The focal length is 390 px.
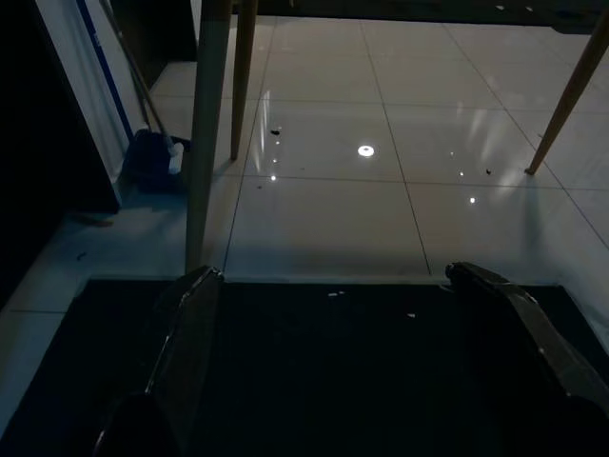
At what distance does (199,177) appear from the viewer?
78.8cm

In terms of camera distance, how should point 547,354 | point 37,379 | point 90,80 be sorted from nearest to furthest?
point 547,354
point 37,379
point 90,80

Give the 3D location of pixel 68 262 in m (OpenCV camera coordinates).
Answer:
(-0.657, 0.093, 1.069)

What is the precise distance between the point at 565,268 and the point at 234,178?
1.06m

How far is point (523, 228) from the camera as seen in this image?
4.057ft

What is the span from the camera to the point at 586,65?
106.2cm

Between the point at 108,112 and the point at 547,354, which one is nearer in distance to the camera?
the point at 547,354

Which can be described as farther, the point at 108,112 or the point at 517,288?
the point at 108,112

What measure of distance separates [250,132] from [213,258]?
0.65 m

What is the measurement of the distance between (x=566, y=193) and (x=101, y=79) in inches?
60.21

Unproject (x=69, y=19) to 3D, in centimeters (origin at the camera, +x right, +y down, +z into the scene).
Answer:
(-58.1, -50.7, 95.0)

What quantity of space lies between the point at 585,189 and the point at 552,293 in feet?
1.82

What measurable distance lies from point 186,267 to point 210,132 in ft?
1.14

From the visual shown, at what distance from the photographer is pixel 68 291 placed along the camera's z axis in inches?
39.41

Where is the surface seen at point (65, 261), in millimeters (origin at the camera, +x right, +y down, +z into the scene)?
(-668, 91, 1070)

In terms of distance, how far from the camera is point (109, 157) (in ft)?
3.75

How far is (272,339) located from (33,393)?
51.3 cm

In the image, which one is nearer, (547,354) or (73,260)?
(547,354)

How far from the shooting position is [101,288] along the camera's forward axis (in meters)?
1.01

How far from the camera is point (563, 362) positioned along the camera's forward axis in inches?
2.74

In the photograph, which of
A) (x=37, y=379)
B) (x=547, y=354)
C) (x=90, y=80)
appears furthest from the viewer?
(x=90, y=80)

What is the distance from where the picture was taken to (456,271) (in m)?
0.11

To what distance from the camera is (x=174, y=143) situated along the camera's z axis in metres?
1.35
